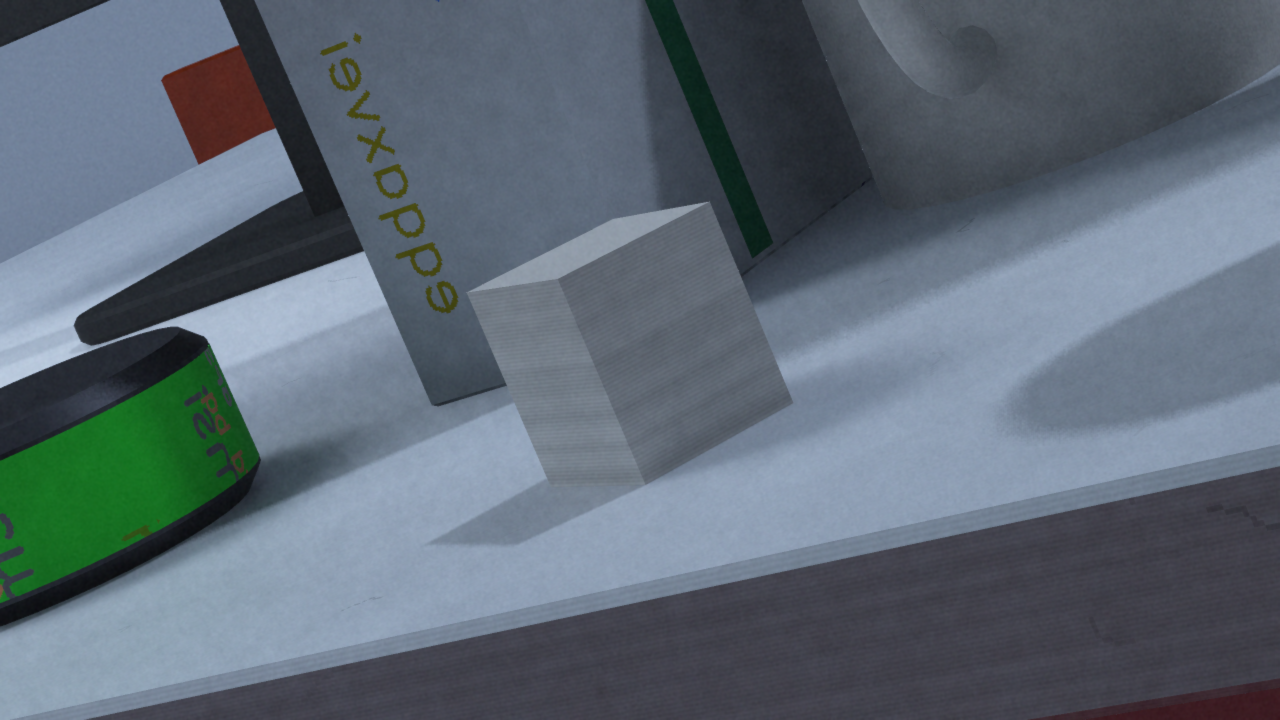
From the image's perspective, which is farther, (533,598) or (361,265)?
(361,265)

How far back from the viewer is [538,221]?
607 mm

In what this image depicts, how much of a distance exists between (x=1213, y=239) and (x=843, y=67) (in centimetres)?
15.7

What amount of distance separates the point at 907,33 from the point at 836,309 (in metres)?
0.055

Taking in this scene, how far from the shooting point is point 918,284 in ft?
1.805

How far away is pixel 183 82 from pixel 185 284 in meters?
2.839

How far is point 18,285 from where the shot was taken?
1.456 meters

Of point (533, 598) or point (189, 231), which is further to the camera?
point (189, 231)

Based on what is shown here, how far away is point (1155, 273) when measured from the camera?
480 mm

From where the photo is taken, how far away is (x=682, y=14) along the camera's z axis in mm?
640

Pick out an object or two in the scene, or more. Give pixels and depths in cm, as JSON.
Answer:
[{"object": "block", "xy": [631, 348], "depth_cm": 48.3}]

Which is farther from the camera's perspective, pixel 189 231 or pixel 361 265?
pixel 189 231

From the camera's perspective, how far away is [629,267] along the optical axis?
19.03 inches

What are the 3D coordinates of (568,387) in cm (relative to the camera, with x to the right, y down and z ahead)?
(-1.1, 0.4, 49.0)

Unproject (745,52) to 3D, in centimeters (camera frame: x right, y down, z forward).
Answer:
(2.2, -6.5, 65.8)

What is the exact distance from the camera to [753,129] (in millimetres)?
653

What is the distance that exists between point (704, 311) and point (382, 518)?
8.5 centimetres

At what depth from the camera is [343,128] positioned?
2.035 ft
